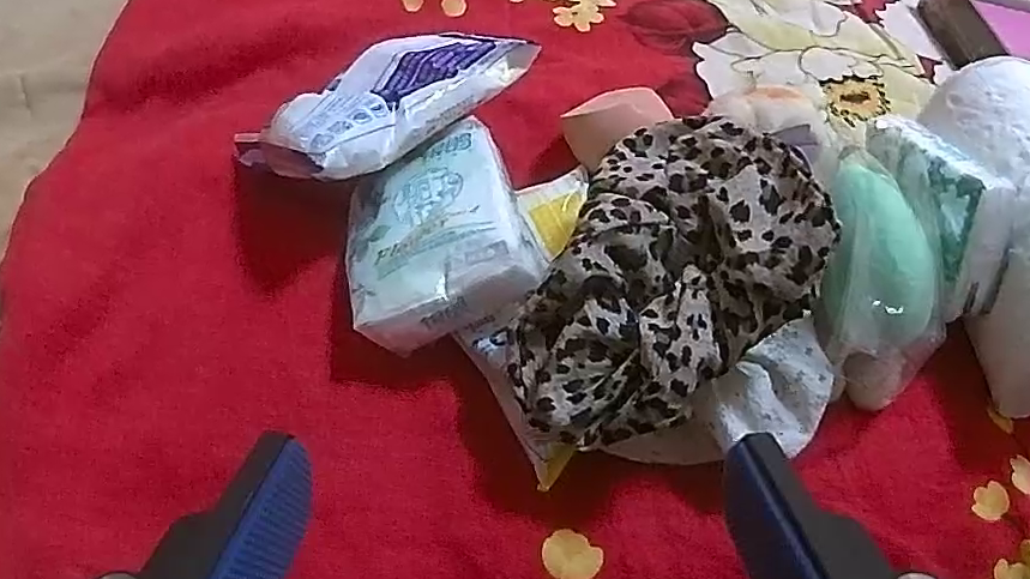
Query: If this photo were rotated a quarter turn counterclockwise, would the green sponge end up above or below the leopard-print scrunchie?
Result: above
Query: If the leopard-print scrunchie is pushed straight away from the green sponge, which way does the leopard-print scrunchie slide in the image, right or left?
Result: left
Query: After spinning the image half a turn, is the red flowered cloth at pixel (151,319) on the left-hand side?
Result: no
